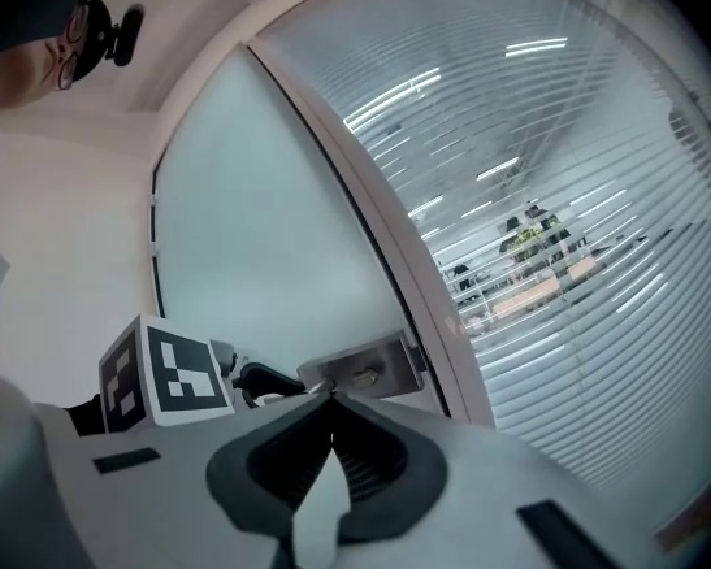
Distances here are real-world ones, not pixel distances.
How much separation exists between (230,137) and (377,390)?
73.2cm

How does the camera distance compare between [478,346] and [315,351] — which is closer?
[478,346]

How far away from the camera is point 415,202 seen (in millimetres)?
267

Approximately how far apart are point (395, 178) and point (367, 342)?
0.251m

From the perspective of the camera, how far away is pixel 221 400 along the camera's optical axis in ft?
0.320

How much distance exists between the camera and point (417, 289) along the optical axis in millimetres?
249

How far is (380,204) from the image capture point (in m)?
0.268

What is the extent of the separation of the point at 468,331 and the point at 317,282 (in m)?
0.239

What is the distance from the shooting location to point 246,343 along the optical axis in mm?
389

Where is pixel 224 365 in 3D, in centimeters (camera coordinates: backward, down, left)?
(-13.4, 6.8, 10.8)

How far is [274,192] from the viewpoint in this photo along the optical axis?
36.3 centimetres

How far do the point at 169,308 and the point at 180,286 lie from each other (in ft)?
0.504

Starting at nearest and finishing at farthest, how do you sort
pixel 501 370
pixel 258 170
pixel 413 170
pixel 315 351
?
pixel 501 370
pixel 413 170
pixel 315 351
pixel 258 170

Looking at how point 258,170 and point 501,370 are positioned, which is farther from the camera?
point 258,170

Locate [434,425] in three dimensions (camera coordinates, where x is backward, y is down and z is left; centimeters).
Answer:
(-6.4, 5.4, -3.2)

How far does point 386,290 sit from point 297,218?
207 mm

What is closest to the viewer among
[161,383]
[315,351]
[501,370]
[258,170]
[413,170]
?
[161,383]

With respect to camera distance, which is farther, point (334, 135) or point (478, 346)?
point (334, 135)

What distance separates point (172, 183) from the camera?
0.603 m

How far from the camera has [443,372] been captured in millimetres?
235

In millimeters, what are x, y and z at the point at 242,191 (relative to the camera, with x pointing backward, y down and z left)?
(-400, -226, 265)

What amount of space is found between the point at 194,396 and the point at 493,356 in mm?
316

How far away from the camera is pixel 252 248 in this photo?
15.00 inches
